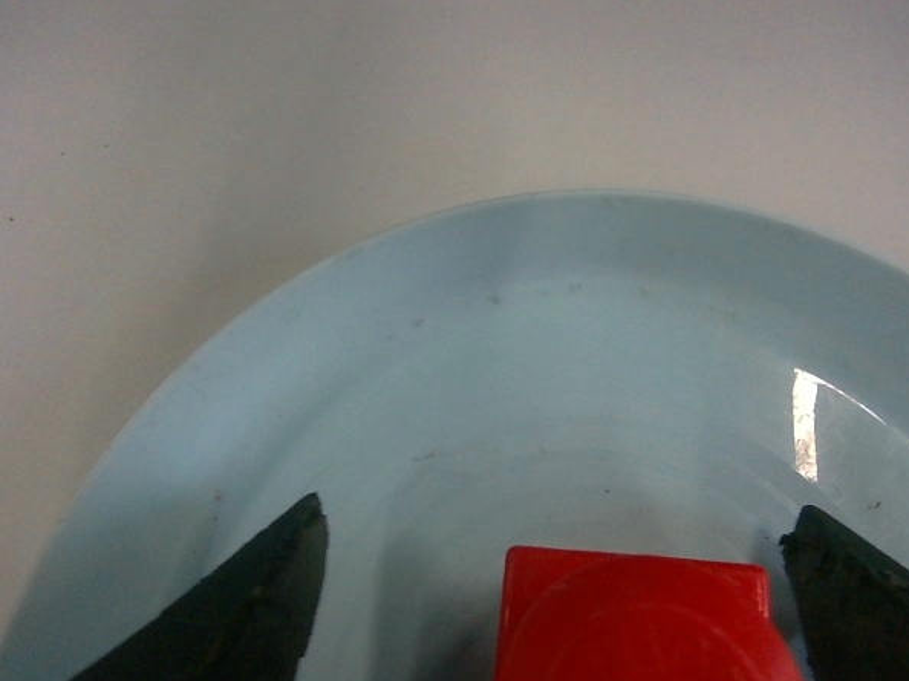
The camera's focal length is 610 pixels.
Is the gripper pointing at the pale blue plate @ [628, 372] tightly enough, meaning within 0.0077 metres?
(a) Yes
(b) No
(b)

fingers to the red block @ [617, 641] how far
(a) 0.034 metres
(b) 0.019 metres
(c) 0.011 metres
(a)

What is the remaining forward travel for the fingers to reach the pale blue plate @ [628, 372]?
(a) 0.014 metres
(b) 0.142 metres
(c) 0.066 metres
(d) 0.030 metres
(d)

